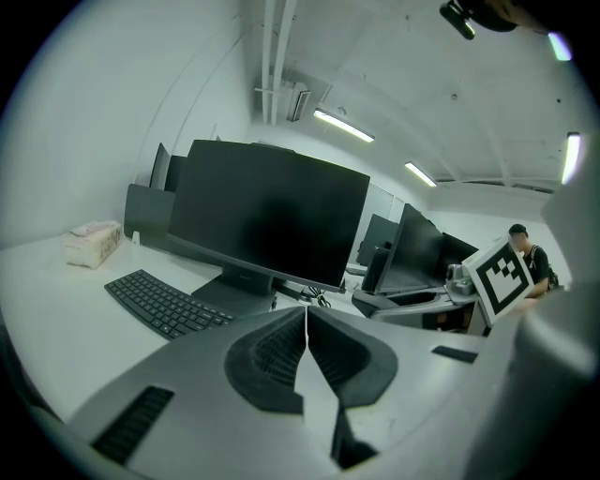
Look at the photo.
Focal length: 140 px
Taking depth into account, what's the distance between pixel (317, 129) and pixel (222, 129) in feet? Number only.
6.7

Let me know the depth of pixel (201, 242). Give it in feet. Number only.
1.1

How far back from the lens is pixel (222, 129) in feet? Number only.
4.6

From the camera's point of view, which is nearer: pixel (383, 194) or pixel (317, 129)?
pixel (317, 129)

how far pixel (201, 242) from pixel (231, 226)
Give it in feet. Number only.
0.4

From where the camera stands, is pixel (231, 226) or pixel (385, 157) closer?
pixel (231, 226)

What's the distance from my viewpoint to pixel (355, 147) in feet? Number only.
9.3

